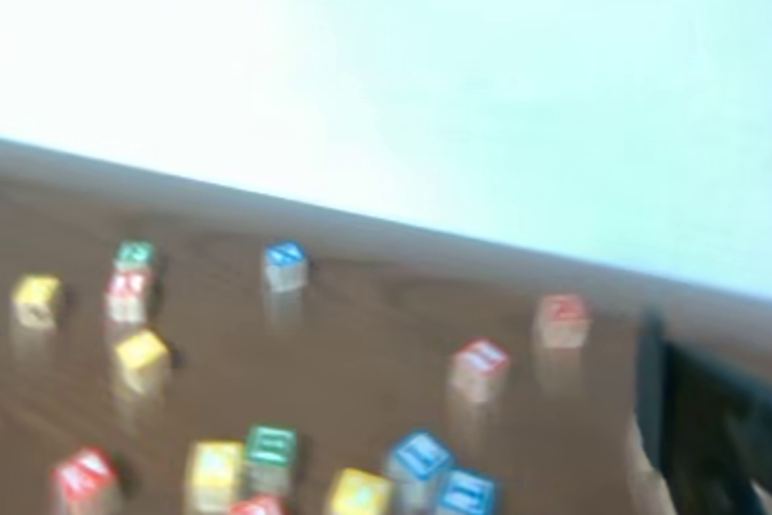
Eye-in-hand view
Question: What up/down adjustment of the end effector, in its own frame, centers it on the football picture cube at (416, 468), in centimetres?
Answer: 26.6 down

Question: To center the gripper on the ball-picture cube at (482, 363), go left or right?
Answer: right

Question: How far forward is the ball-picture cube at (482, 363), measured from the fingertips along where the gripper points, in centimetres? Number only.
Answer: 31.2

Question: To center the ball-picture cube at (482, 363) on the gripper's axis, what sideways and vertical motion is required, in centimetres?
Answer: 13.7 right, 25.2 down

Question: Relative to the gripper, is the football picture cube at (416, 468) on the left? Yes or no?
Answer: No

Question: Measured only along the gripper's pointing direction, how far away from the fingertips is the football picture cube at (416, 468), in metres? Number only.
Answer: 0.229

